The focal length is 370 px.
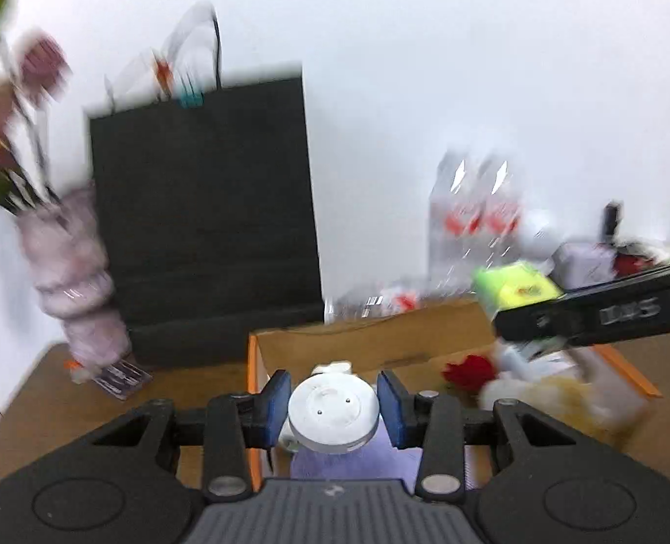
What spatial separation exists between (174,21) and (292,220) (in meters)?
0.32

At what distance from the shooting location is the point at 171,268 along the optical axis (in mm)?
389

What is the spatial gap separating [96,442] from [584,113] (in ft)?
2.31

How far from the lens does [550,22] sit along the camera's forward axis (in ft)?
1.32

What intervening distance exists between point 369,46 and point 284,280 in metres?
0.32

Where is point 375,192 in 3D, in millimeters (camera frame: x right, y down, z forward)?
(57, -112, 503)

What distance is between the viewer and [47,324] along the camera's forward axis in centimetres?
50.6

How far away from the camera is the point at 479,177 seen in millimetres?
480

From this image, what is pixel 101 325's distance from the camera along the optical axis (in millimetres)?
412

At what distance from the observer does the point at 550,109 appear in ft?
1.54

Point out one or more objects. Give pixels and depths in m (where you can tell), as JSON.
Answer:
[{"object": "round white disc-shaped gadget", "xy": [334, 413], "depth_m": 0.120}, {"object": "brown counter", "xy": [201, 401]}, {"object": "black paper bag", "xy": [206, 215], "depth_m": 0.378}]

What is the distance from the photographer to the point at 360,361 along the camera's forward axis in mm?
393

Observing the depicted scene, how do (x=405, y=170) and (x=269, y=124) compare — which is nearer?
(x=269, y=124)

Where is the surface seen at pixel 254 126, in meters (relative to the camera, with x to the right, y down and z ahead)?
(-0.083, -0.150, 0.352)

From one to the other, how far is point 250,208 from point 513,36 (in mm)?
457

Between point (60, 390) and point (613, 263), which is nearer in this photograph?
point (60, 390)

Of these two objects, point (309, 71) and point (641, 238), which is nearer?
point (309, 71)

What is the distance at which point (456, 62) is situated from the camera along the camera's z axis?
43.1 cm
